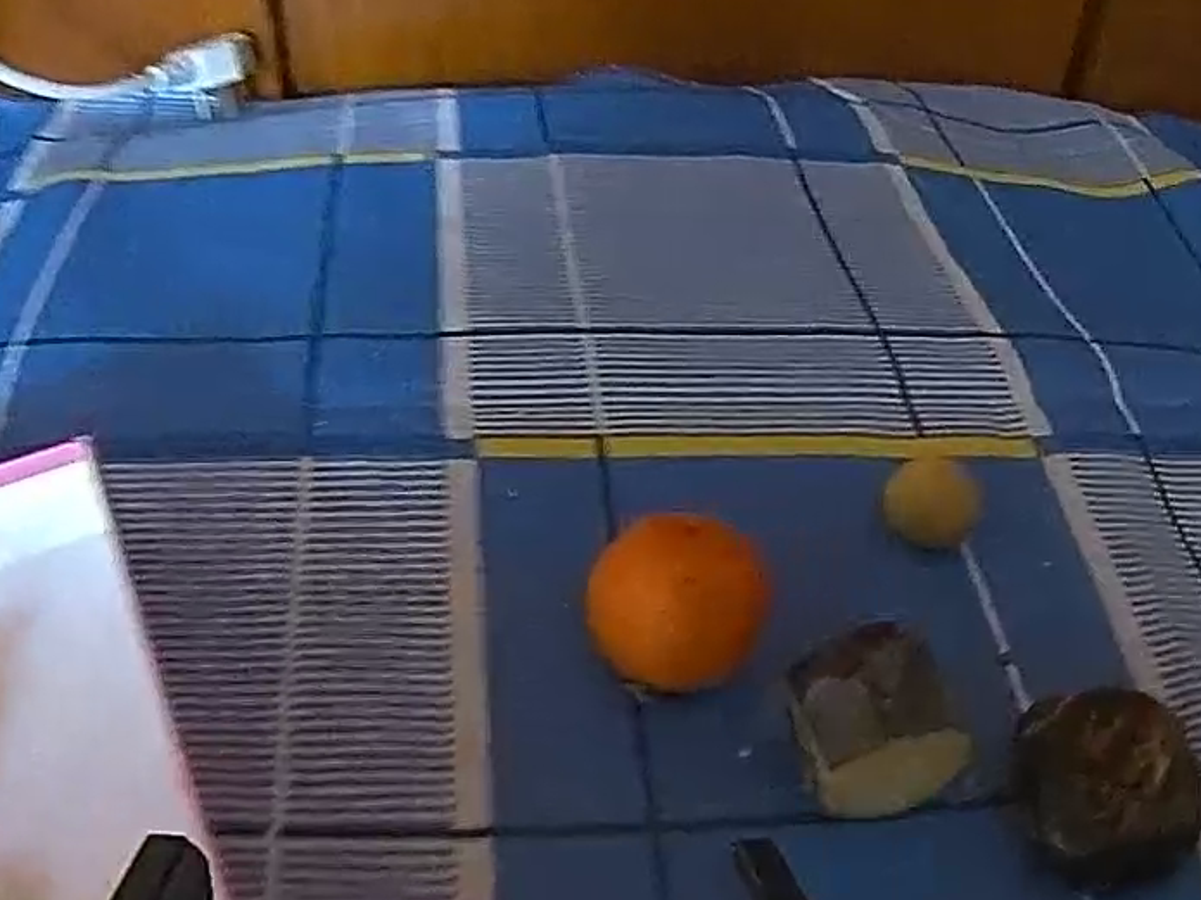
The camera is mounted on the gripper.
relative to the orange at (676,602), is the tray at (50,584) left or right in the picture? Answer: left
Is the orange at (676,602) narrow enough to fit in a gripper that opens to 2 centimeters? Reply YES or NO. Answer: NO
